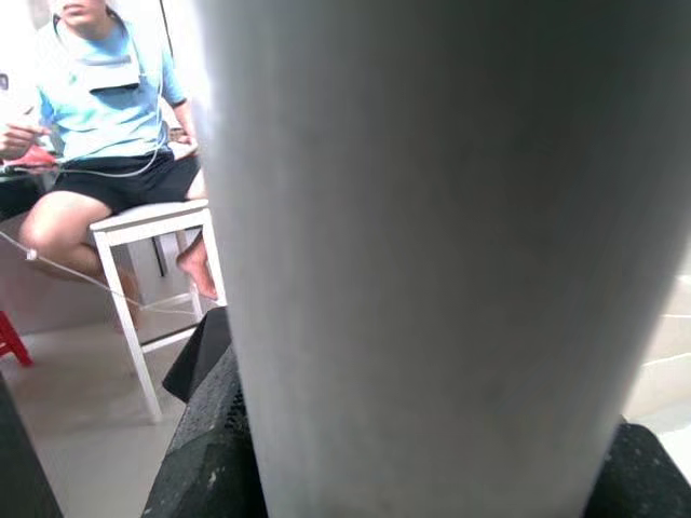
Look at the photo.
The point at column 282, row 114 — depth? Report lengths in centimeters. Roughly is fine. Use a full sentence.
The camera is separated from the point at column 282, row 114 by 4 cm.
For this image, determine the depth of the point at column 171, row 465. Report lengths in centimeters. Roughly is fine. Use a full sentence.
Along the camera's viewing axis, the point at column 171, row 465 is 6 cm out.
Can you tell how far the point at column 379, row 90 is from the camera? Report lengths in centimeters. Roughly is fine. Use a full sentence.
The point at column 379, row 90 is at a depth of 4 cm.
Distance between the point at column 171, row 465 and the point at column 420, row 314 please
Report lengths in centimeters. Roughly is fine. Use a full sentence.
The distance from the point at column 171, row 465 to the point at column 420, row 314 is 4 cm.
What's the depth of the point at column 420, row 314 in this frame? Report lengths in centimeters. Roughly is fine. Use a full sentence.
The distance between the lens and the point at column 420, row 314 is 5 cm.
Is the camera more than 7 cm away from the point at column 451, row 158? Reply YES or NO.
NO.
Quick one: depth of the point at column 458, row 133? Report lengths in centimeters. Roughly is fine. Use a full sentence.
Along the camera's viewing axis, the point at column 458, row 133 is 4 cm out.
